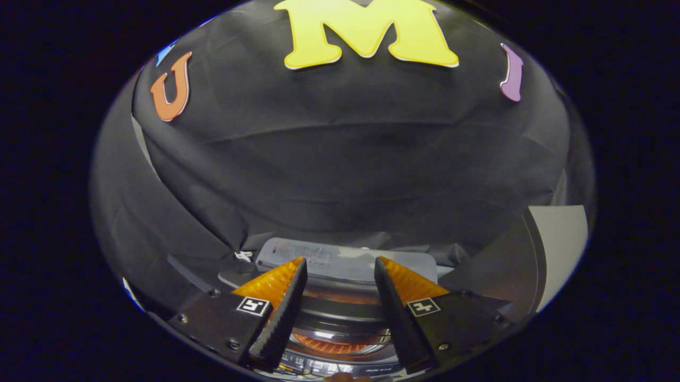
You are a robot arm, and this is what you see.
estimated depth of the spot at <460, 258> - 76cm.
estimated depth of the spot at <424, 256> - 26cm.
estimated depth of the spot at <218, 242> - 76cm.
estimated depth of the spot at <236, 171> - 50cm.
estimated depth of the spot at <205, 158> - 45cm.
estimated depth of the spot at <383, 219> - 68cm.
